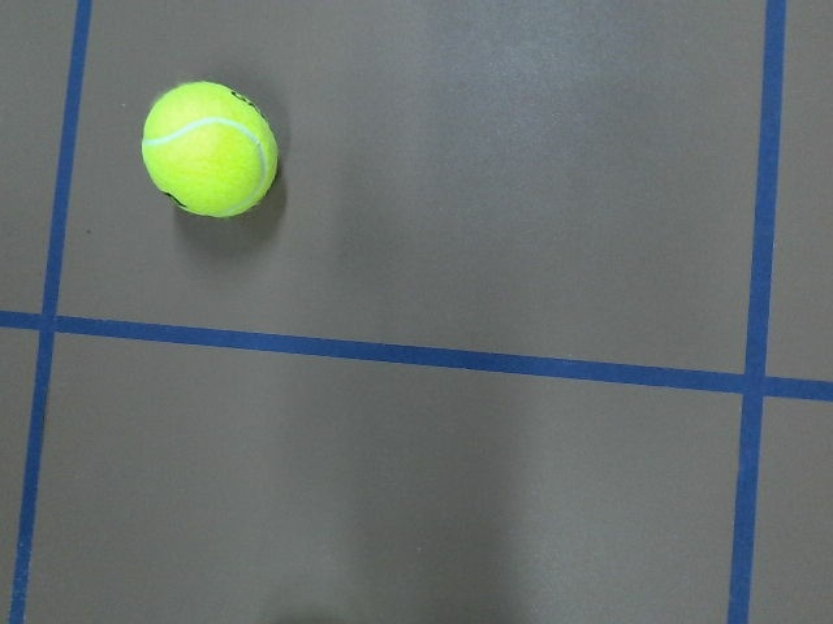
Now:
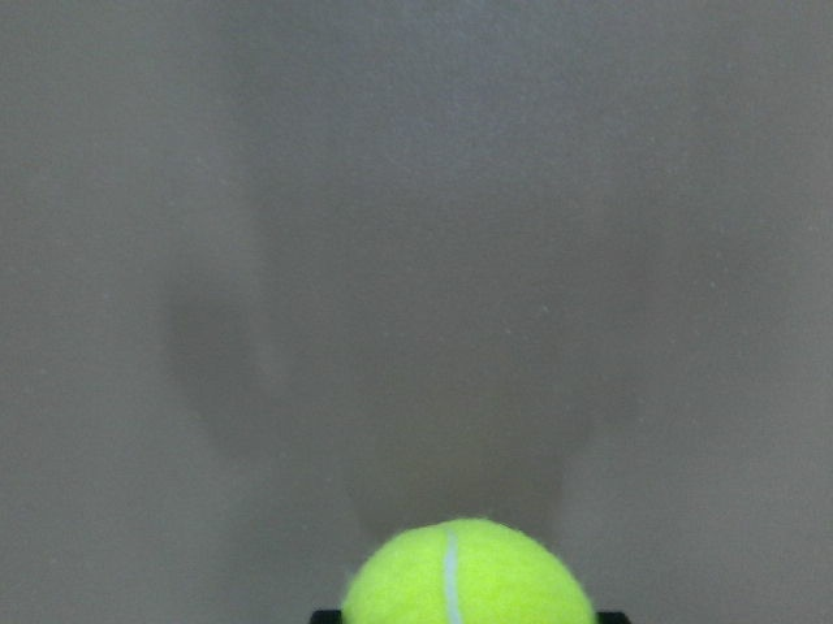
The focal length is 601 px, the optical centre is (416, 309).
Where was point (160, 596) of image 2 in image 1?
out of view
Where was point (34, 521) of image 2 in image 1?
out of view
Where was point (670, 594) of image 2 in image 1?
out of view
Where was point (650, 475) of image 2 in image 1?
out of view
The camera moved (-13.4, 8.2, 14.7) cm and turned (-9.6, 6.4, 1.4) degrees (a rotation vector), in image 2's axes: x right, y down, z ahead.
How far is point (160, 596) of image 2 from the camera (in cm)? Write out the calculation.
In image 1: out of view, so can't triangulate
Estimated depth ≈ 22.1 cm
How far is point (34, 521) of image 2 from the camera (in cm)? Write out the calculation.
In image 1: out of view, so can't triangulate
Estimated depth ≈ 21.8 cm
